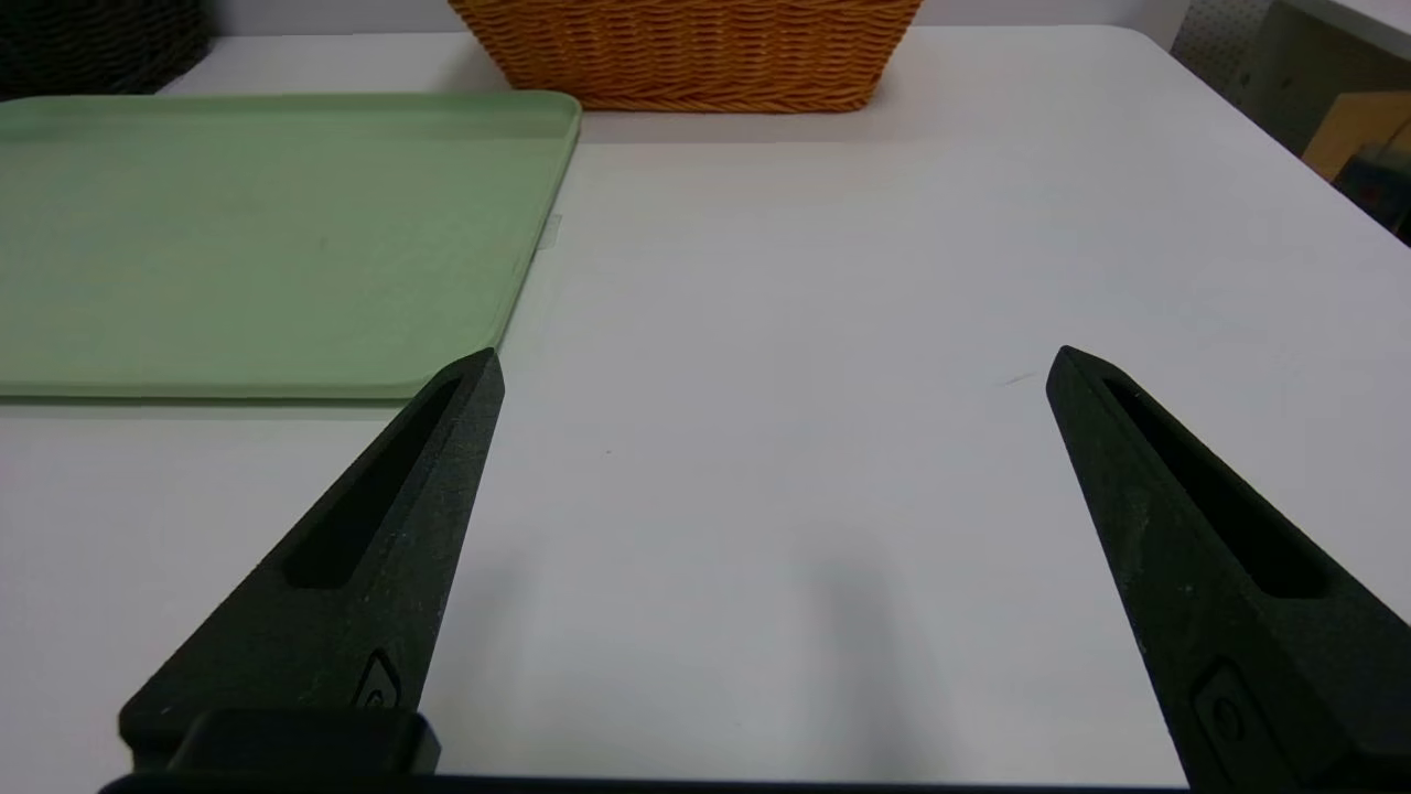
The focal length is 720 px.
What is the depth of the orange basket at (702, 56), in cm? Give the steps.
Actual span ≈ 23.4 cm
Edges: (491, 56), (890, 56)
Span in pixels = 890 - 491 = 399 px
Depth = focal length × actual span / span in pixels = 720 × 23.4 / 399 = 42.2 cm
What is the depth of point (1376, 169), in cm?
132.3
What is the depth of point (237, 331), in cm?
29.0
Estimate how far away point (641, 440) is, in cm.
24.6
